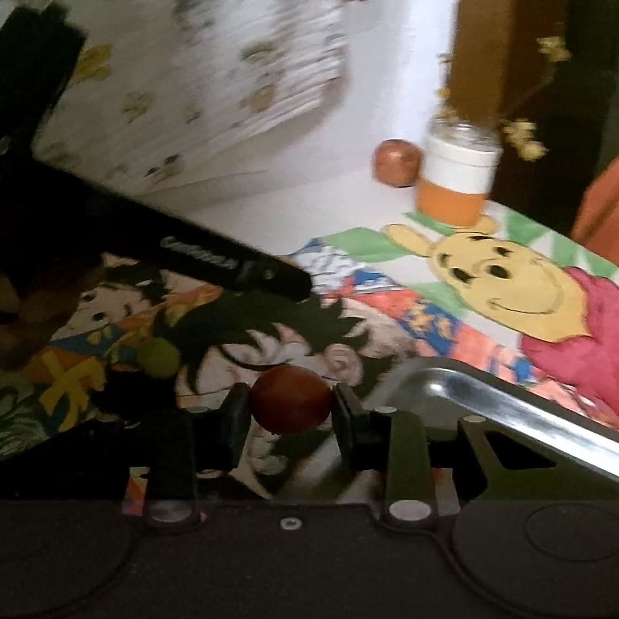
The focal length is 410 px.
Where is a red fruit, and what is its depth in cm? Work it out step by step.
Position in the image: (290, 400)
Edges: (291, 365), (291, 432)
Apparent size = 432 − 365 = 67 px
True size ≈ 2.2 cm
Distance = focal length × true size ÷ apparent size = 410 × 2.2 ÷ 67 = 13.5 cm
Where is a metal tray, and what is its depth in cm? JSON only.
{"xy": [433, 388], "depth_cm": 23.6}
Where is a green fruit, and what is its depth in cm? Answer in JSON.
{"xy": [157, 356], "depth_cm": 23.7}
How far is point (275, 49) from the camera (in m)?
0.338
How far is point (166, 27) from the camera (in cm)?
27.9
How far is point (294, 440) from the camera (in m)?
0.210
